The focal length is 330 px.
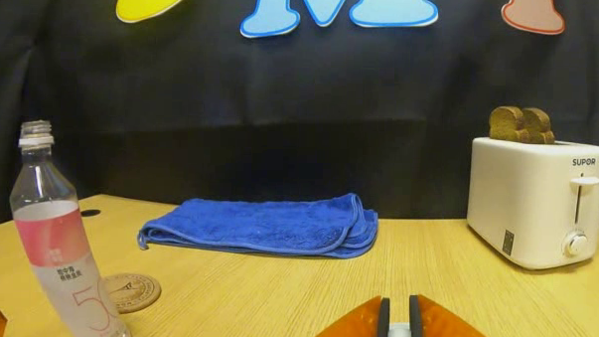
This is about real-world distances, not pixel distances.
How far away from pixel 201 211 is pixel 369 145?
30.7 centimetres

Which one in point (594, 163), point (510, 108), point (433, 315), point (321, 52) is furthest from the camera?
point (321, 52)

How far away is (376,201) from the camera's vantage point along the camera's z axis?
0.522 metres

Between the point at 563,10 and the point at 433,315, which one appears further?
the point at 563,10

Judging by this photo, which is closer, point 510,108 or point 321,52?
point 510,108

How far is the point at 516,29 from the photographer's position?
1.359 ft

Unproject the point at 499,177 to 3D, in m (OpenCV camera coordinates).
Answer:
(0.242, 0.014, 0.334)

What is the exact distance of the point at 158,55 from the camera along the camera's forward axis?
56.3cm

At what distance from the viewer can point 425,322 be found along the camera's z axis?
0.106m

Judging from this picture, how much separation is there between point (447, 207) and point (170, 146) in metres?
0.529

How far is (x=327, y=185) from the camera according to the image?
538mm

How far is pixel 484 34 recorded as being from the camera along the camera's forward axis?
0.430m

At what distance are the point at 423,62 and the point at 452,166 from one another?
0.205 meters

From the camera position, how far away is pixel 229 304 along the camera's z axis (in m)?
0.287

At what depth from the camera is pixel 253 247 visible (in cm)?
40.4

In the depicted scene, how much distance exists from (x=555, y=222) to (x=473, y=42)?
0.367 m

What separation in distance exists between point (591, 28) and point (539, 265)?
1.786ft

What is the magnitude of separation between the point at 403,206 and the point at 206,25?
53.3cm

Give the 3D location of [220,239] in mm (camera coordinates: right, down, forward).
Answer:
(-114, 107, 423)

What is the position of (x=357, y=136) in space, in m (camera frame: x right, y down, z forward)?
(0.093, -0.059, 0.510)

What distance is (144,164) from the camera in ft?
1.980

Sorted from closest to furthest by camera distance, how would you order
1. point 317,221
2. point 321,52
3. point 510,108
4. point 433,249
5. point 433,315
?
point 433,315, point 510,108, point 433,249, point 317,221, point 321,52
